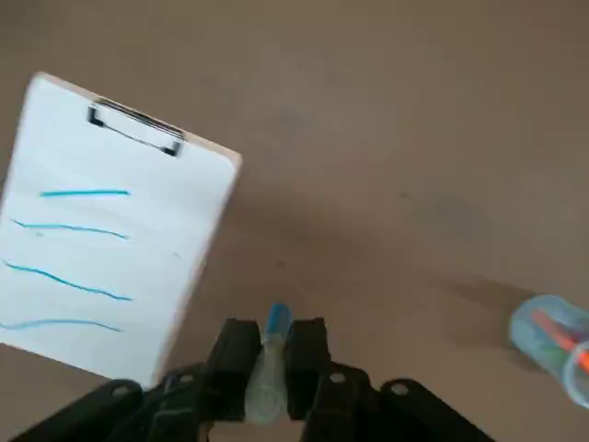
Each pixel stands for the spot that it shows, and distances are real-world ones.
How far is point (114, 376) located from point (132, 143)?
~28.2 cm
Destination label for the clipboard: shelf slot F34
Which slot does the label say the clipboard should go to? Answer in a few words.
Slot F34
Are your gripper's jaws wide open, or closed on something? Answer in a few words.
Closed on something
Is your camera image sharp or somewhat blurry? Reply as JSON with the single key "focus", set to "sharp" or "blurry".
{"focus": "blurry"}
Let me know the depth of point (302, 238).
~40.6 cm
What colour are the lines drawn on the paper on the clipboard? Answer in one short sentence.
The lines are blue.
